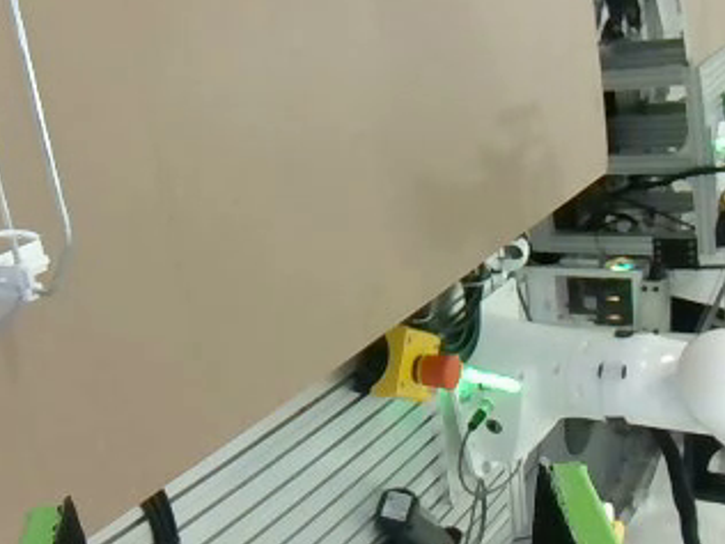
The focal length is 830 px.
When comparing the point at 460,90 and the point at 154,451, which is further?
the point at 460,90

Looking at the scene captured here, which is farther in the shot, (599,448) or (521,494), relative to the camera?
(599,448)

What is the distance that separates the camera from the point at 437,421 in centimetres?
103.5

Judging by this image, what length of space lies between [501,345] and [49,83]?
0.753 metres

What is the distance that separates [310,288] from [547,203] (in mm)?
450

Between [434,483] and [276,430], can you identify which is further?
[434,483]

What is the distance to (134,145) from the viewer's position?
458 mm

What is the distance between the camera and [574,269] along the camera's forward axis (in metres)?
2.950

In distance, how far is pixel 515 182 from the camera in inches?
34.60

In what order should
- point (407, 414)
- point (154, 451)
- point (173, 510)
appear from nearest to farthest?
point (154, 451) → point (173, 510) → point (407, 414)

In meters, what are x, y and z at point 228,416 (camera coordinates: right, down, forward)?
(-0.088, 0.095, 0.534)

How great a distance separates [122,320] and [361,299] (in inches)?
9.33

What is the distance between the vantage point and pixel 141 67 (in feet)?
1.502

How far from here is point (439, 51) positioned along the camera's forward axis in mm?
740

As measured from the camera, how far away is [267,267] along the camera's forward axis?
55.8 centimetres

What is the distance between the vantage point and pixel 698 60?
2.465 meters

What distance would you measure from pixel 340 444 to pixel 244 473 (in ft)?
0.483

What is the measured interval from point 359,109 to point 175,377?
26.6 cm

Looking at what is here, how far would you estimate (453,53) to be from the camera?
761 millimetres

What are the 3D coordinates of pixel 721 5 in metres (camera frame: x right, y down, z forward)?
(1.349, -0.981, 2.794)

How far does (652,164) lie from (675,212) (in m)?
0.282

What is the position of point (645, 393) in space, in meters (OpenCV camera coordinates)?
(0.336, 0.142, 0.936)

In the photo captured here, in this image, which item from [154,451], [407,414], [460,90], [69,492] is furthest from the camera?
[407,414]
